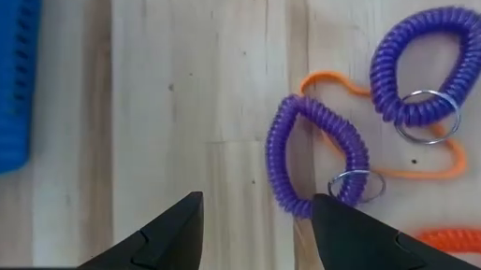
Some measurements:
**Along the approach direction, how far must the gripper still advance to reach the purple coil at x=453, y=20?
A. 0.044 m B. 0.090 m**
A

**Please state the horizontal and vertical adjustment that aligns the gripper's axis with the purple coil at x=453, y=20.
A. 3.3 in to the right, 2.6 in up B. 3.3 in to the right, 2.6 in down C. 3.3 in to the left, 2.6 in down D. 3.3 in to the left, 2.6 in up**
A

